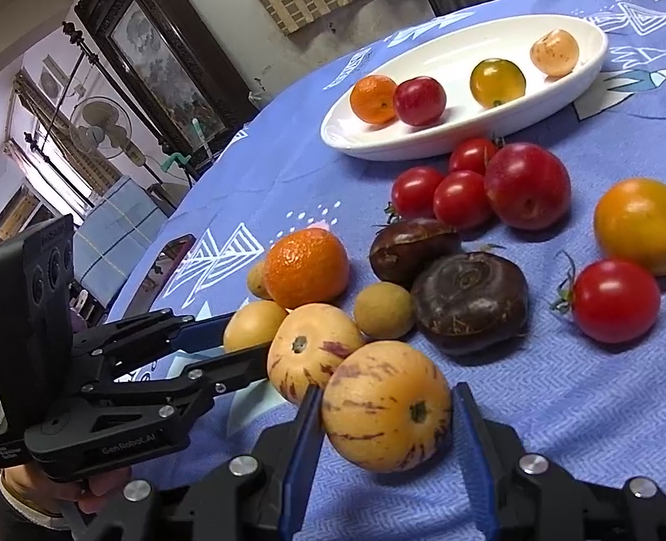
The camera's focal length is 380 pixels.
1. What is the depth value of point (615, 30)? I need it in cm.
23.2 centimetres, roughly.
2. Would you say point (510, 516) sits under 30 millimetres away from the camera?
No.
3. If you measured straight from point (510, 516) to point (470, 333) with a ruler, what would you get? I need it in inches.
About 2.7 inches.
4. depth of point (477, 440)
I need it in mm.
Close to 81 millimetres.
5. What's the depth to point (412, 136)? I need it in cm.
Maybe 20.2 centimetres.
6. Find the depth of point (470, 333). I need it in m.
It's roughly 0.120 metres from the lens.
